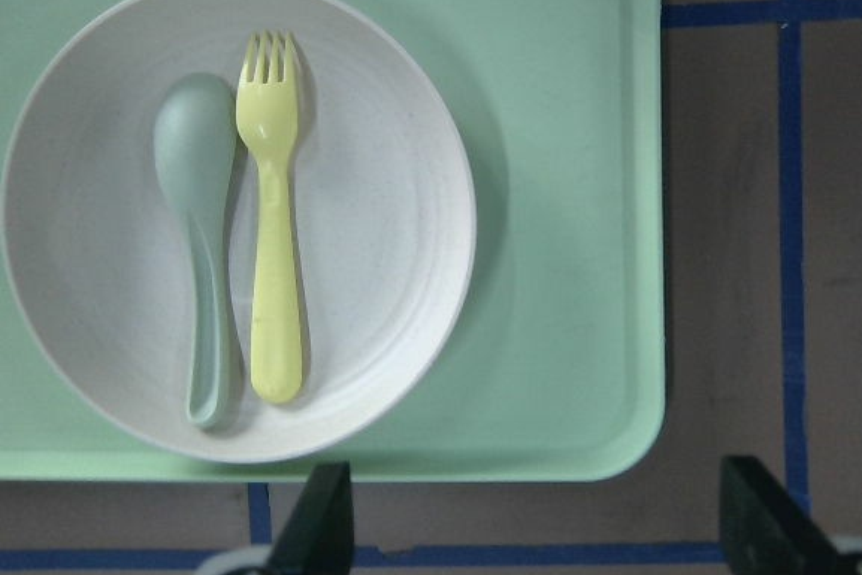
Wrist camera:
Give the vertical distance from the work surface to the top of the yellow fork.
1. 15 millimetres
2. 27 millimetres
1

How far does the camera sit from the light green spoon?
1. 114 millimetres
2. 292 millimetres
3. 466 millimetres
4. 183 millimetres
2

